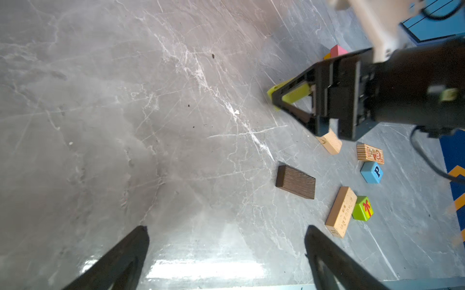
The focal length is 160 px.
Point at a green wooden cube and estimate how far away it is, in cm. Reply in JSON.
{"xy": [362, 213], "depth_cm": 26.7}
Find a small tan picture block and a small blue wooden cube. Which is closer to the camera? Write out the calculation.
Small tan picture block: at (339, 215), depth ~ 25.0 cm
Small blue wooden cube: at (372, 172), depth ~ 30.1 cm
Compare the depths: 25.0 < 30.1
Answer: small tan picture block
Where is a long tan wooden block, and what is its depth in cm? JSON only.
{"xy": [330, 141], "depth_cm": 27.7}
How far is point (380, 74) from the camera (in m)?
0.131
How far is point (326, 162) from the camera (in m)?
0.284
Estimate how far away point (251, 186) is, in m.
0.216
